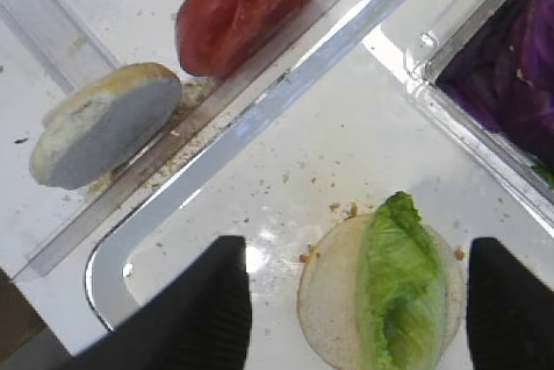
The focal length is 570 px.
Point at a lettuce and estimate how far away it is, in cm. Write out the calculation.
Pixel: (401, 284)
Opposite edges: (356, 303), (444, 318)
Size in pixels = sqrt((444 - 356)**2 + (318 - 303)**2) = 89 px
Real size ~ 4.6 cm
Distance = focal length * real size / size in pixels = 570 * 4.6 / 89 = 29.5 cm
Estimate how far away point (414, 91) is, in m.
0.339
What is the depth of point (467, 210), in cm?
32.9
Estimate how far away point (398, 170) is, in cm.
33.5
